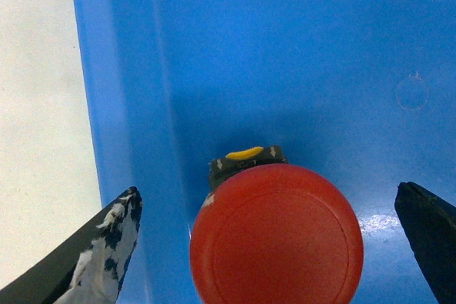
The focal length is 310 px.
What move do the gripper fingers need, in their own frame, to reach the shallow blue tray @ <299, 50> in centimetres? 1.6 centimeters right, 2.9 centimeters up, 6.6 centimeters forward.
